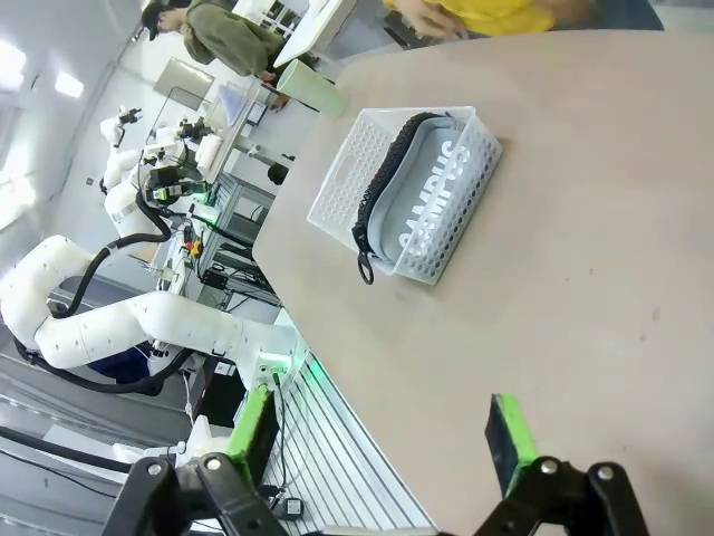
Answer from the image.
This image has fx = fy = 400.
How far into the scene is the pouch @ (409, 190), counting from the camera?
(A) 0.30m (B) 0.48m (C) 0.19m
(B) 0.48m
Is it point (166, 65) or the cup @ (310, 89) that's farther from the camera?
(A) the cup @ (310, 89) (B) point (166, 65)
(B) point (166, 65)
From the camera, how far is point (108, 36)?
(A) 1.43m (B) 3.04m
(B) 3.04m
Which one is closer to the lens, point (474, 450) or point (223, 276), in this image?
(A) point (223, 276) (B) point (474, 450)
(B) point (474, 450)
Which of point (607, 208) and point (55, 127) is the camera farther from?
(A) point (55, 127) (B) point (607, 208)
(A) point (55, 127)
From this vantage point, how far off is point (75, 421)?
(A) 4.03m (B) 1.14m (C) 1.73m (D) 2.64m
(D) 2.64m
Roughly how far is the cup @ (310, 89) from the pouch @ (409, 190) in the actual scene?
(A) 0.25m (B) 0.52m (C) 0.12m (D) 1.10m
(B) 0.52m
